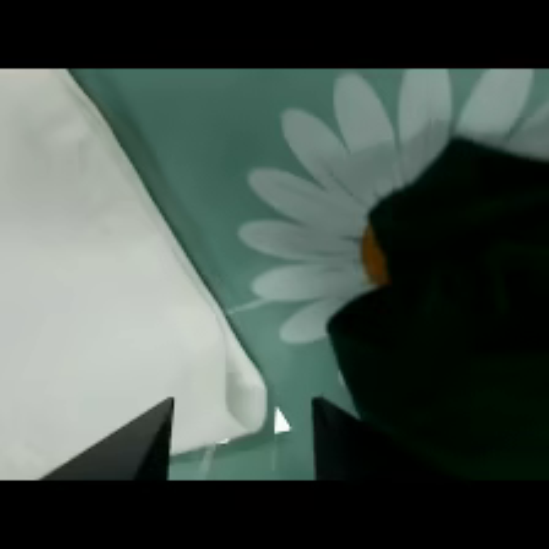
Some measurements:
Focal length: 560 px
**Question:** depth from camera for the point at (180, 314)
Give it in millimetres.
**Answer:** 242 mm

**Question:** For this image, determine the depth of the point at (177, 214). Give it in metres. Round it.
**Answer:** 0.22 m

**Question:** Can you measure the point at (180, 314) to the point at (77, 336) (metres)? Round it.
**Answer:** 0.06 m

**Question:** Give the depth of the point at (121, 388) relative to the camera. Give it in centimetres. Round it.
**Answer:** 28 cm

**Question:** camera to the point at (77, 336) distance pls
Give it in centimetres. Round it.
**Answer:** 27 cm

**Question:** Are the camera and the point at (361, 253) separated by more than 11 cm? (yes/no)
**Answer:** yes

